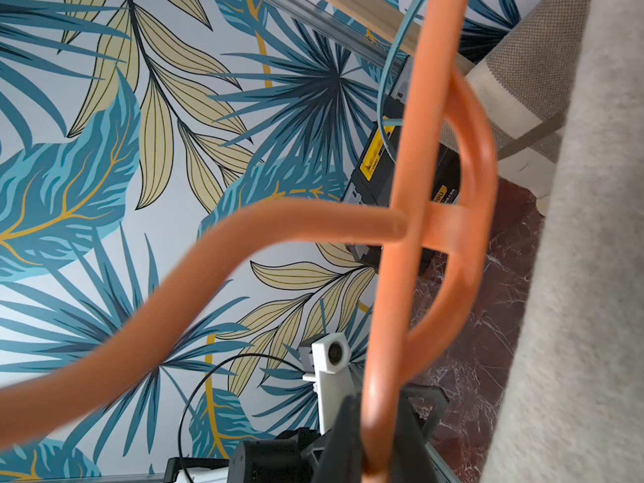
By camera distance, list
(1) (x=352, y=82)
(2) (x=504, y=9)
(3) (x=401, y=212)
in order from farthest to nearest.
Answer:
(1) (x=352, y=82) > (2) (x=504, y=9) > (3) (x=401, y=212)

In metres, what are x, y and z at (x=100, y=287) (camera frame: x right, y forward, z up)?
(-0.414, 0.720, -0.079)

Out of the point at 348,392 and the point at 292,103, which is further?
the point at 292,103

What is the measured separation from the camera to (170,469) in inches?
22.10

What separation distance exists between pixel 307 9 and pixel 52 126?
0.515m

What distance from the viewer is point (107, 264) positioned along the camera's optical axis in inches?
28.14

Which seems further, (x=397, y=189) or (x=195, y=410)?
(x=195, y=410)

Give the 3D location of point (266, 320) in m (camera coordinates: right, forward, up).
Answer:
(-0.124, 0.841, -0.173)

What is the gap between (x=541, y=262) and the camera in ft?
0.354

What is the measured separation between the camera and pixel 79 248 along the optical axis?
696 mm

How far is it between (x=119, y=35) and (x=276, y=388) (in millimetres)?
770

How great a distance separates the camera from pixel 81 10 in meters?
0.625

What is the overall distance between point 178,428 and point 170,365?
5.71 inches

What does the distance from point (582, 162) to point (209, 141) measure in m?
0.721

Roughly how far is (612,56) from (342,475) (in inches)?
5.06

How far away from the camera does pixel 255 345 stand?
2.772 ft

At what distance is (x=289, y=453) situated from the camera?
0.374 m

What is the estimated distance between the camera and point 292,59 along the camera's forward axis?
2.438 ft

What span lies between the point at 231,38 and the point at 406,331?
2.547 ft

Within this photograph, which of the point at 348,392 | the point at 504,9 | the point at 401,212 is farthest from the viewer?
the point at 504,9

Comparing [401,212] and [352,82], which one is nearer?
[401,212]

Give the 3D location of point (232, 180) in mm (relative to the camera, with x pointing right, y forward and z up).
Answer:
(-185, 754, 125)

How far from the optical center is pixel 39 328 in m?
0.704
